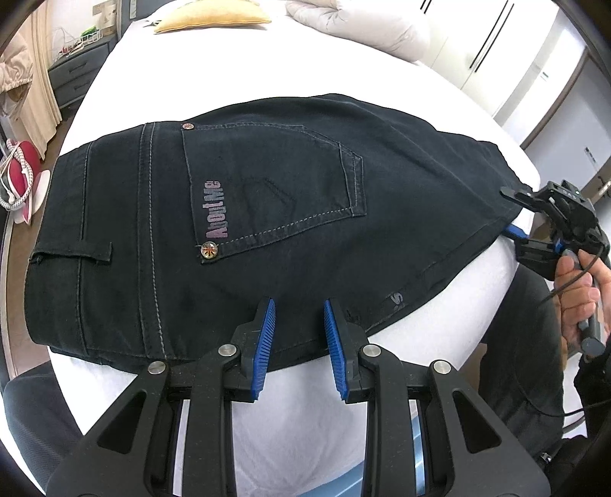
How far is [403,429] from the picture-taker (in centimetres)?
4.5

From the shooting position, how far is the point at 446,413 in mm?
46
